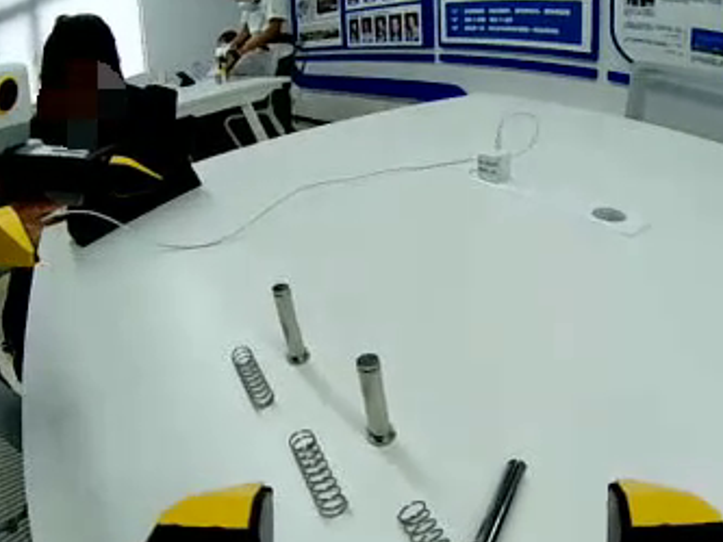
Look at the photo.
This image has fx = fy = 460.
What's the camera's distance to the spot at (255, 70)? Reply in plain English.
2.591 metres or so.

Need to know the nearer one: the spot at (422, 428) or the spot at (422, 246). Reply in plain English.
the spot at (422, 428)

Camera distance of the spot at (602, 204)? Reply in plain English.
The camera is 0.483 metres from the spot at (602, 204).

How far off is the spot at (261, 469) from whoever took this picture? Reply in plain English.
It's 0.235 metres away.

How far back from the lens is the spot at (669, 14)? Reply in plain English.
Approximately 1.482 metres.

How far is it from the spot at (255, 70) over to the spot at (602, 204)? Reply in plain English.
approx 2.590 metres

